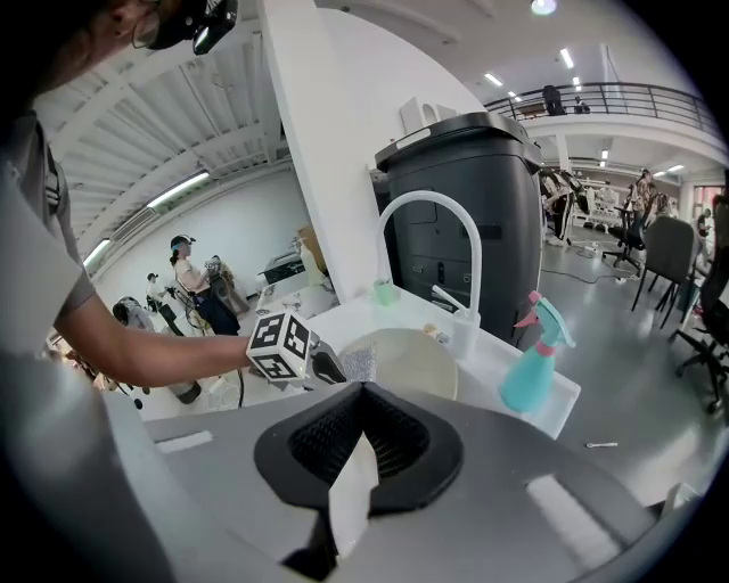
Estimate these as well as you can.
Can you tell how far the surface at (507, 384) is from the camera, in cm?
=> 23.9 cm.
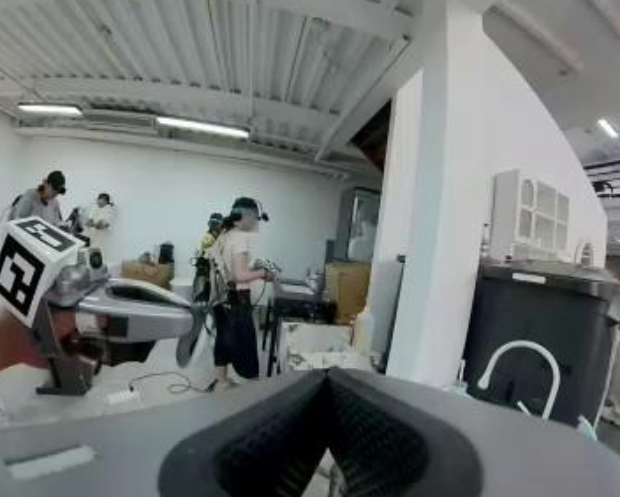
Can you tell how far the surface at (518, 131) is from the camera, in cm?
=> 212.3 cm.
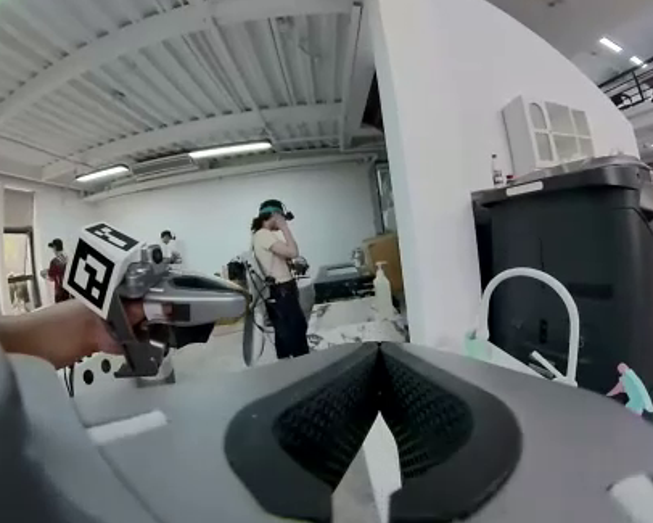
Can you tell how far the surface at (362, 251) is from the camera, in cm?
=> 240.6 cm.
